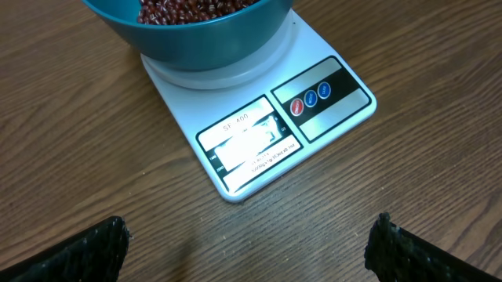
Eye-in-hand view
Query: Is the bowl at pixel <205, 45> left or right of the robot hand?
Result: left
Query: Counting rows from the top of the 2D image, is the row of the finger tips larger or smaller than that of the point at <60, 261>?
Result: smaller
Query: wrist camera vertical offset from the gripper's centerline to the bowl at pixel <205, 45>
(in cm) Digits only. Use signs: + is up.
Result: 5.6
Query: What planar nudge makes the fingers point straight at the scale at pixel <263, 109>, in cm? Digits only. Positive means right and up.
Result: (1.0, 0.4)
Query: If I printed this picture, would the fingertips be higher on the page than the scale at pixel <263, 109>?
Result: no
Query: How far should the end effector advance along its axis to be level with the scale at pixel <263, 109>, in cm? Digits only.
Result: 13.1
